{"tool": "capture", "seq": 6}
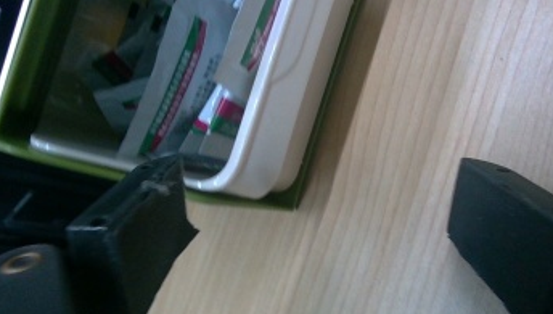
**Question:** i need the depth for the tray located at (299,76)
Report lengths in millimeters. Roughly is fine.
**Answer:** 139 millimetres

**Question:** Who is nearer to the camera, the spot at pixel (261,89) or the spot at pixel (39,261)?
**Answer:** the spot at pixel (39,261)

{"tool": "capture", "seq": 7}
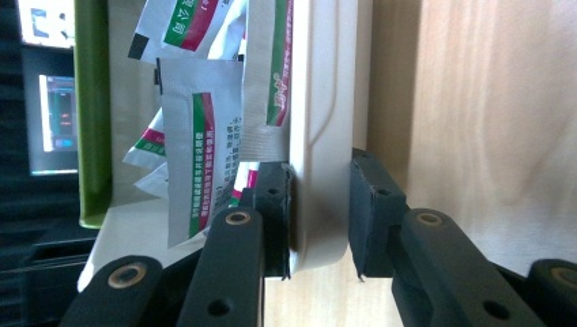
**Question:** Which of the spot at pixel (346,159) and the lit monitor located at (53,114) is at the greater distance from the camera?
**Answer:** the lit monitor located at (53,114)

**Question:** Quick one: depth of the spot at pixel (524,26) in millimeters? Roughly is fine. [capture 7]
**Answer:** 86 millimetres

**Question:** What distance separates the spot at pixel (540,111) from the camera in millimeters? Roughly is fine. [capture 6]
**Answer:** 106 millimetres

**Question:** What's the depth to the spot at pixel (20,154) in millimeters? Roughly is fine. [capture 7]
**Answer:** 1517 millimetres

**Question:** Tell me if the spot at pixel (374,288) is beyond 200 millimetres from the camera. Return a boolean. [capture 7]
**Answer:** false

